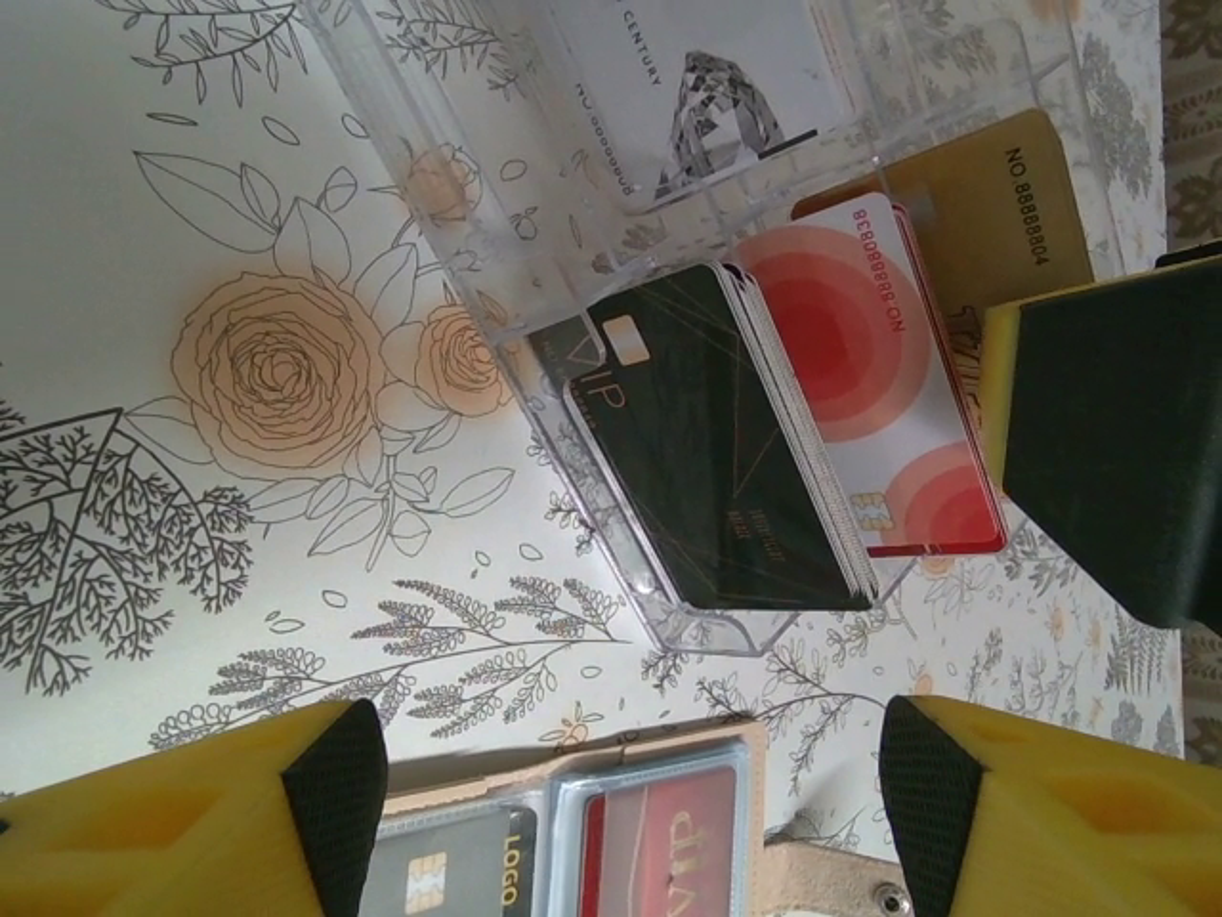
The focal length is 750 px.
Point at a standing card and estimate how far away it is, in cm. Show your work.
Pixel: (707, 461)
Edges: (627, 290), (767, 608)
Size in pixels = √((767 - 627)² + (608 - 290)²) = 347 px
Actual size ≈ 8.4 cm
Depth = focal length · actual size / size in pixels = 750 · 8.4 / 347 = 18.2 cm
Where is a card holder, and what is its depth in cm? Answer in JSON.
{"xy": [575, 849], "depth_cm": 17.7}
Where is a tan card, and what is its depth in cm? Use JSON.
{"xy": [1012, 191], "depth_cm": 14.6}
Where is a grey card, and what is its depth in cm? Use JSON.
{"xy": [461, 870], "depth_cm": 15.7}
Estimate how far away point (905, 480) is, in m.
0.176
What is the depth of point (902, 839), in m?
0.088
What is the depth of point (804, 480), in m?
0.162
